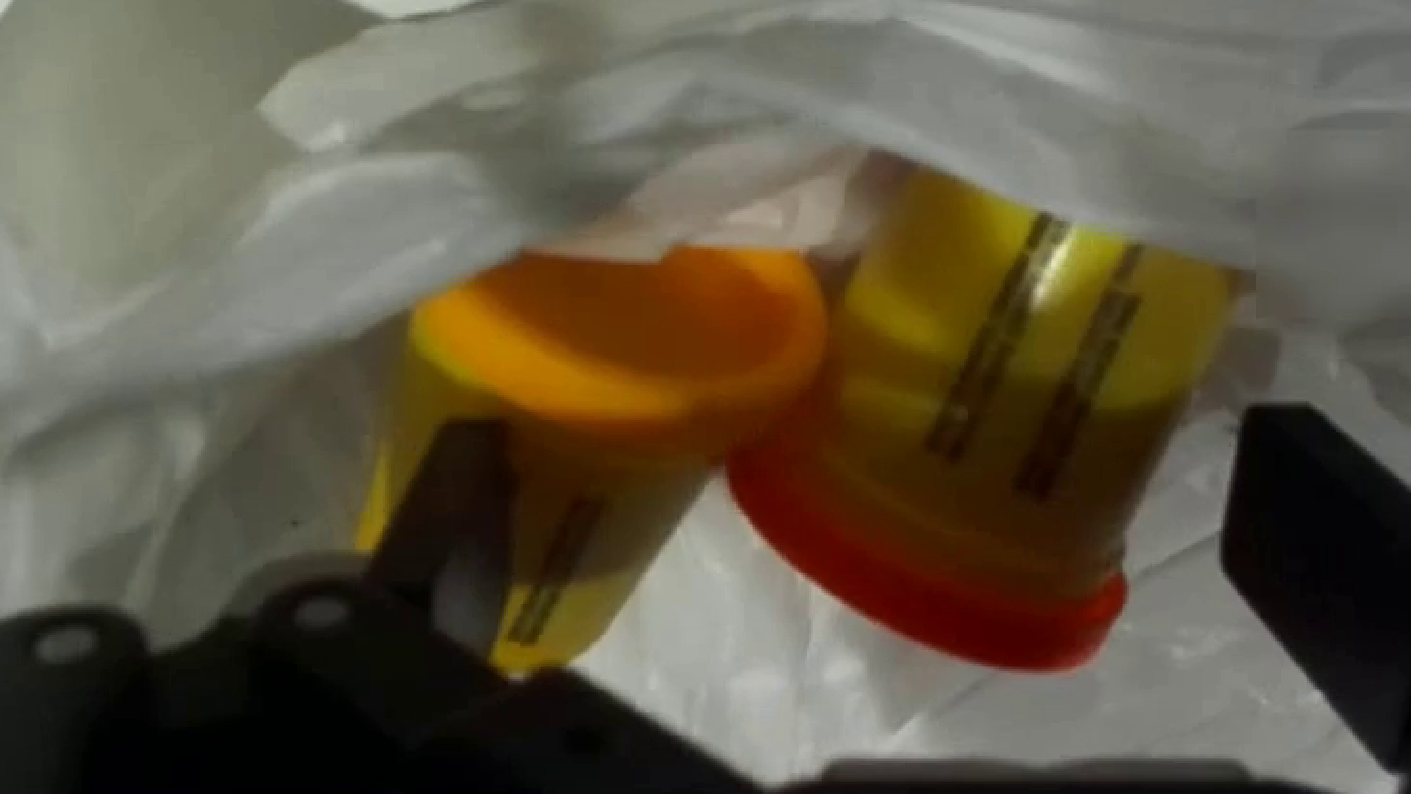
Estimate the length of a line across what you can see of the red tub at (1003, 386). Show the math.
Physical span ≈ 3.7 cm
Edge pixels: (829, 363), (1148, 485)
Span in pixels = sqrt((1148 - 829)^2 + (485 - 363)^2) = 342 px
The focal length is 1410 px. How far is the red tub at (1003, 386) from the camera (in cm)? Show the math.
Distance = focal length * physical span / span in pixels = 1410 * 3.7 / 342 = 15.3 cm
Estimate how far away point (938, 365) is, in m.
0.151
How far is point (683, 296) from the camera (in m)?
0.160
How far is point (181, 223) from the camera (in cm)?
18.7
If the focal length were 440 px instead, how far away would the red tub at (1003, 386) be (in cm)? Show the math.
Distance = focal length * physical span / span in pixels = 440 * 3.7 / 342 = 4.8 cm
